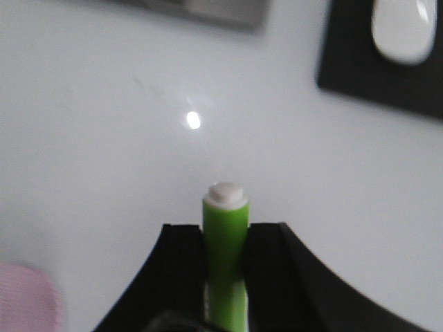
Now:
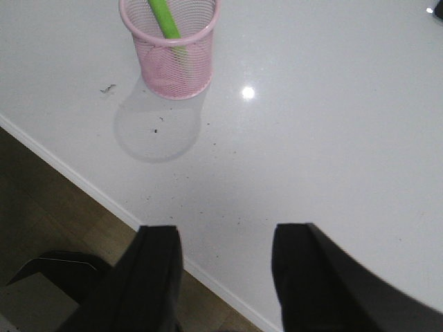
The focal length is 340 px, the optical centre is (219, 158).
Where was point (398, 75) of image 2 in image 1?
[312, 213]
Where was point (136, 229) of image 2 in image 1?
out of view
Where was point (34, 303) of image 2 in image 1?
out of view
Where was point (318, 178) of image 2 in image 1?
out of view
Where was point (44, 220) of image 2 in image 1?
out of view
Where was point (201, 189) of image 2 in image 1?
out of view
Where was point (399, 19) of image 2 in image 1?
[290, 129]
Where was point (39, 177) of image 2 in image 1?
out of view
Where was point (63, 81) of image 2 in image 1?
out of view
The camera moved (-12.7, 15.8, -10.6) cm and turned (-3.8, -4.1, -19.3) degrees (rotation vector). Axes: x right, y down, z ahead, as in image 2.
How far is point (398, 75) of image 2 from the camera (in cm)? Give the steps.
In image 1: (312, 213)
Lens distortion: small
Without the rotation = (312, 213) rotated by (3.8, 4.1, 19.3) degrees = (317, 223)
Parallax in y = 223 - 75 = 148 px
Pixels from centre = 223 - 158 = 65 px
Depth = (focal length * move down - pixels from centre * move ahead) / parallax = (340 * 15.8 - 65 * (-10.6)) / 148 = (5372 - (-689)) / 148 = 6061 / 148 = 41.0 cm
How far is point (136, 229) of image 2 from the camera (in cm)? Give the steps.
In image 1: out of view, so can't triangulate
Estimated depth: about 33.1 cm
